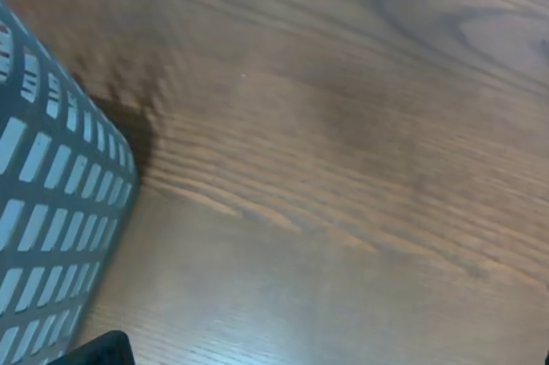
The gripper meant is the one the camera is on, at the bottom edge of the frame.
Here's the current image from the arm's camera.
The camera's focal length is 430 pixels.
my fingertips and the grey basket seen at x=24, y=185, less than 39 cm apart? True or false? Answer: true
